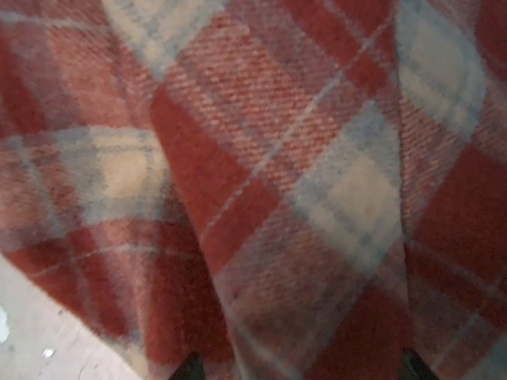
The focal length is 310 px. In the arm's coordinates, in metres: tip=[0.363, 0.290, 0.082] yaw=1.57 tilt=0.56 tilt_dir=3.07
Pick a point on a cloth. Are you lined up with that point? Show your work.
Cloth: at (272, 161)
Going straight down, the gripper lands at: (286, 303)
Gap right in the picture ≈ -0.006 m
Gap up in the picture ≈ 0.057 m
Picture right, in the arm's axes = (cos(yaw), sin(yaw)) = (cos(1.57), sin(1.57)) = (0.001, 1.000)
Picture up, in the arm's axes = (-sin(yaw), cos(yaw)) = (-1.000, 0.001)
Move = gap right × picture right + gap up × picture up = -0.006 × (0.001, 1.000) + 0.057 × (-1.000, 0.001) = (-0.057, -0.006) m
New position = tip + move = (0.363, 0.290) + (-0.057, -0.006) = (0.306, 0.284) m
Distance to move = √((-0.057)² + (-0.006)²) = 0.057 m
Lined up (within 0.02 m)? 0.057 ≥ 0.02, so no
